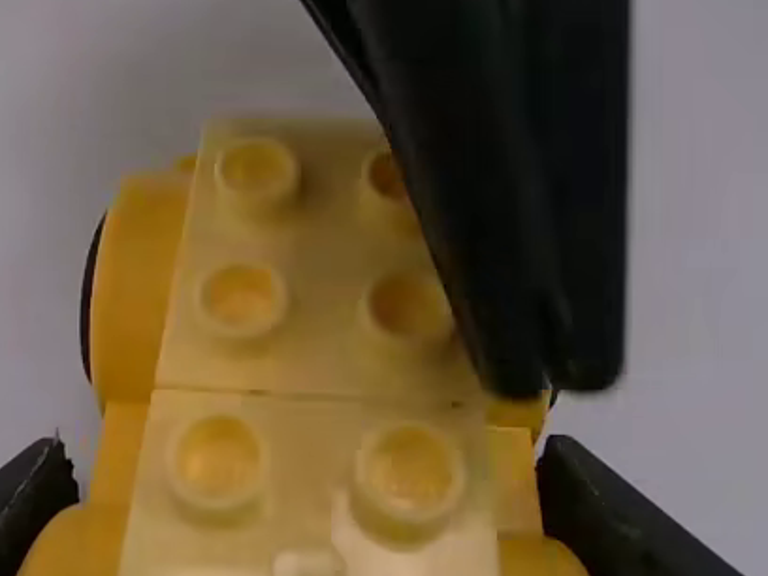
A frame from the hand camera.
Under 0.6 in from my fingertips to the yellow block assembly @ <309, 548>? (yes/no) no
